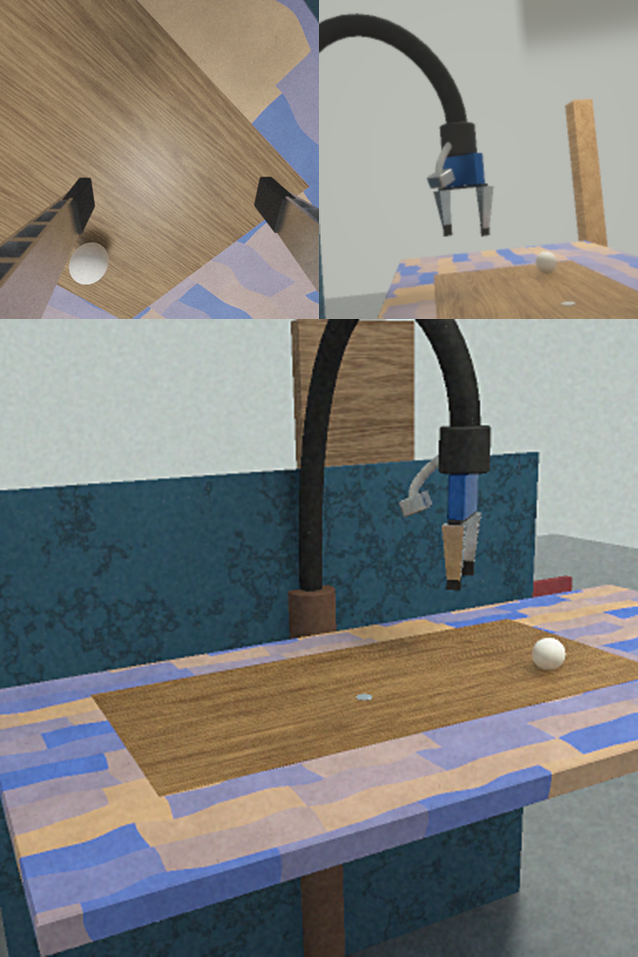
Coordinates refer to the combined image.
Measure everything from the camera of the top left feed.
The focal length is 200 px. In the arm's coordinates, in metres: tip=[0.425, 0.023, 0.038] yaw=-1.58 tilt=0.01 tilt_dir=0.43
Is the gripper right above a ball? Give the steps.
Ball: at (88, 263)
Spot straight below the gripper: (168, 143)
Offset right in the picture ~ -0.085 m
Offset up in the picture ~ -0.121 m
Picture right, in the arm's axes = (cos(yaw), sin(yaw)) = (cos(-1.58), sin(-1.58)) = (-0.009, -1.000)
Picture up, in the arm's axes = (-sin(yaw), cos(yaw)) = (1.000, -0.009)
Move = offset right * picture right + offset up * picture up = -0.085 * (-0.009, -1.000) + (-0.121) * (1.000, -0.009) = (-0.120, 0.086) m
Goal = tip + move = (0.425, 0.023) + (-0.120, 0.086) = (0.305, 0.109) m
Length of the move = sqrt((-0.120)**2 + 0.086**2) = 0.148 m
Lined up (within 0.02 m)? 0.148 >= 0.02, so no
